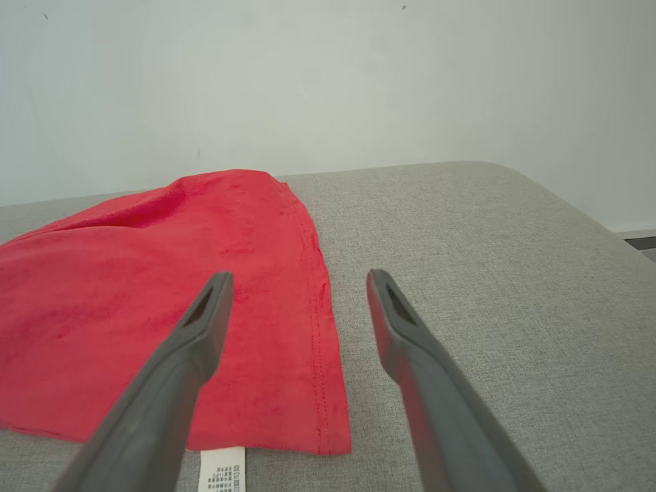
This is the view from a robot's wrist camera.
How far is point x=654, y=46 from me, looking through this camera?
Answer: Around 618 mm.
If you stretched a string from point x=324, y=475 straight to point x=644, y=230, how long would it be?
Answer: Around 1076 mm.
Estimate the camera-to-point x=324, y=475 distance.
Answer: Around 172 mm.
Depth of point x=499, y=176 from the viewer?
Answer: Around 470 mm.
